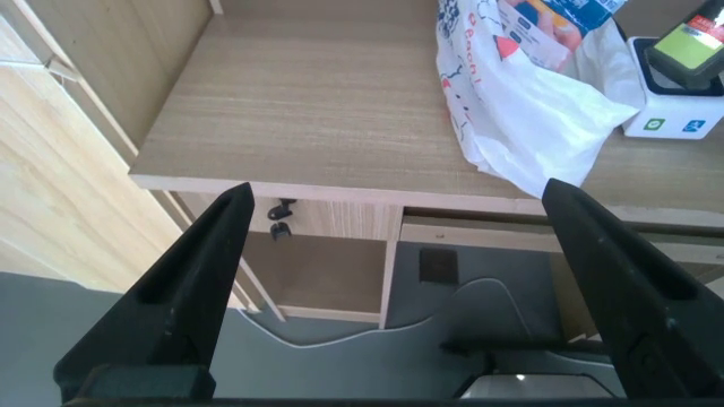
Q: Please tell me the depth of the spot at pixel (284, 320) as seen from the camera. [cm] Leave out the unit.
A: 102
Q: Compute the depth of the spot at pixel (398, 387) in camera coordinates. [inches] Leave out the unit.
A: 37
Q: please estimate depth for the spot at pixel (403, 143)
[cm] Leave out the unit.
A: 44
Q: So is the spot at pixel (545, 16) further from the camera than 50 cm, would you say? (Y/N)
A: N.
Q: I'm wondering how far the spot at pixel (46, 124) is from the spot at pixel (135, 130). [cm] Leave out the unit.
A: 9
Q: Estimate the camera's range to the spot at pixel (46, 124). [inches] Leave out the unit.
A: 17
